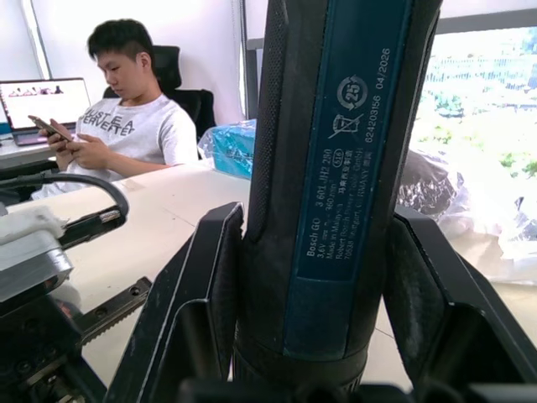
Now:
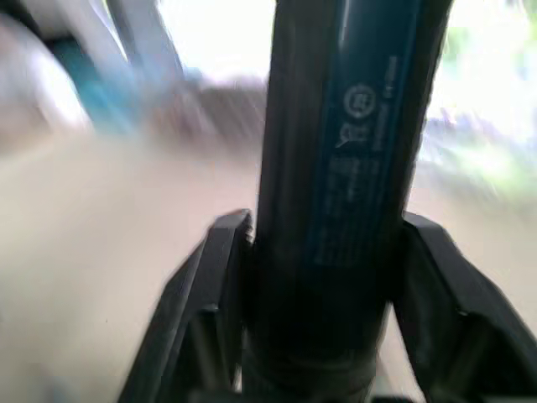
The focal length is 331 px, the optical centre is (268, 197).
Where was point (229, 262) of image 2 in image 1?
on the gripper
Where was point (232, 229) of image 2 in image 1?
on the gripper
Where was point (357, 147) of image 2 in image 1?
on the gripper
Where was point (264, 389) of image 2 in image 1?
on the gripper
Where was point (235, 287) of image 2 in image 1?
on the gripper
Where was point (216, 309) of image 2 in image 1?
on the gripper
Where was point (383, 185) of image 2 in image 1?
on the gripper
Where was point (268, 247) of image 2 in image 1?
on the gripper
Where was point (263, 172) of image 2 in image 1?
on the gripper
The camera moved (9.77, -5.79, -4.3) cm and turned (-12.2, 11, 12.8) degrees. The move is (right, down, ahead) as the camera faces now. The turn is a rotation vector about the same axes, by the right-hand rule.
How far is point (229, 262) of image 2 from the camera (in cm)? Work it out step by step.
Match in image 1: it moves with the camera, so can't triangulate
Estimated depth ≈ 6.8 cm
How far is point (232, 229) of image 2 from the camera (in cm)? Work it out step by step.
Match in image 1: it moves with the camera, so can't triangulate
Estimated depth ≈ 7.6 cm
